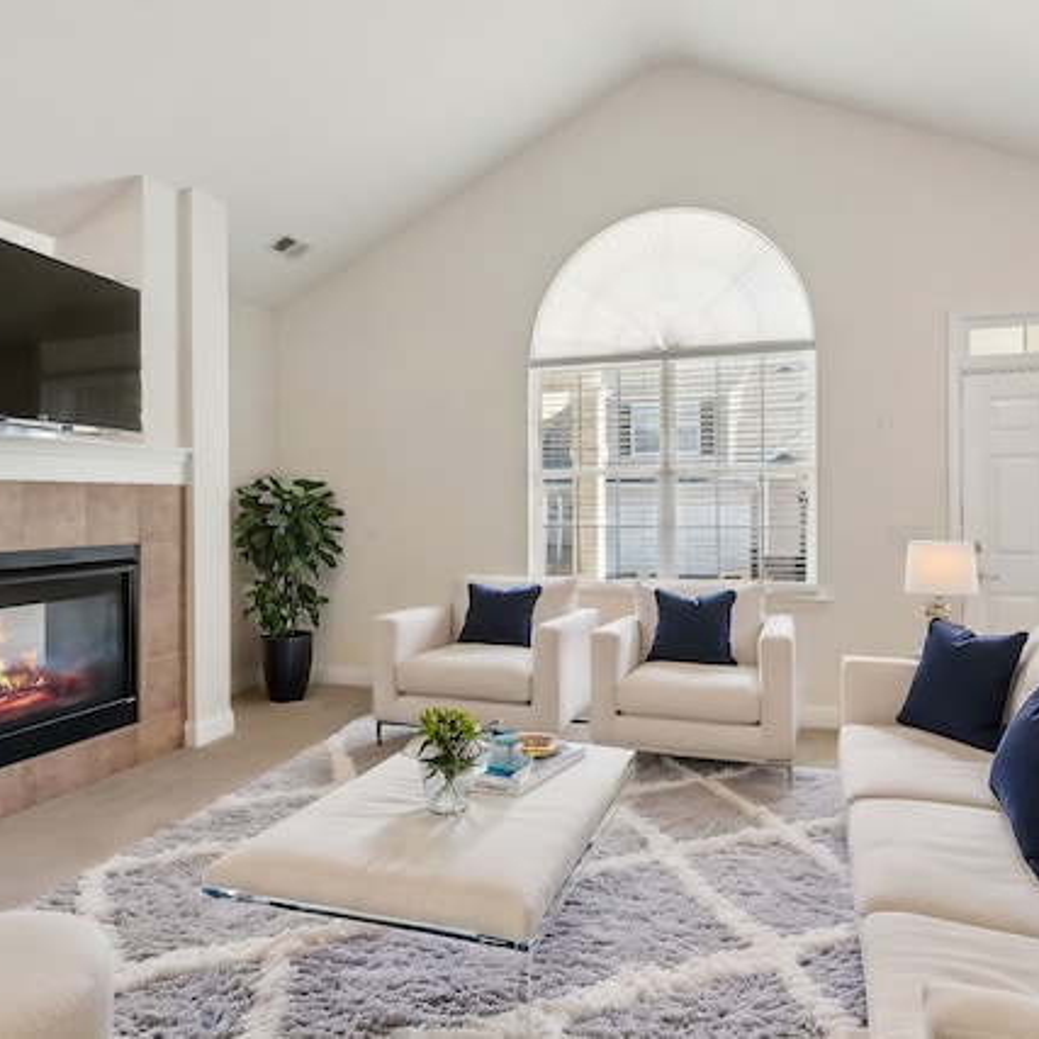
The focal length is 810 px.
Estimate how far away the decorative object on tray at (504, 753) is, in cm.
249.8
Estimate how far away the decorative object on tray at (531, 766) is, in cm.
248.3
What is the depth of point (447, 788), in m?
2.26
